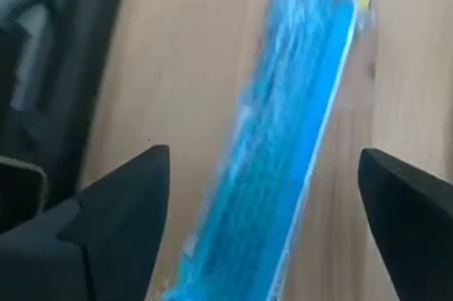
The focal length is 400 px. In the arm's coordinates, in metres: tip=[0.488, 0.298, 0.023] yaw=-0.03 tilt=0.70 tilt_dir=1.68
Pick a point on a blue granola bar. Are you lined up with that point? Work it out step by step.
Blue granola bar: at (285, 131)
Spot straight below the gripper: (267, 174)
Error right in the image ≈ 0.006 m
Error up in the image ≈ 0.009 m
Image right, in the arm's axes = (cos(yaw), sin(yaw)) = (cos(-0.03), sin(-0.03)) = (1.000, -0.030)
Image up, in the arm's axes = (-sin(yaw), cos(yaw)) = (0.030, 1.000)
Move = error right × image right + error up × image up = 0.006 × (1.000, -0.030) + 0.009 × (0.030, 1.000) = (0.006, 0.009) m
Goal = tip + move = (0.488, 0.298) + (0.006, 0.009) = (0.494, 0.307) m
Distance to move = √(0.006² + 0.009²) = 0.011 m
Lined up (within 0.02 m)? 0.011 < 0.02, so yes
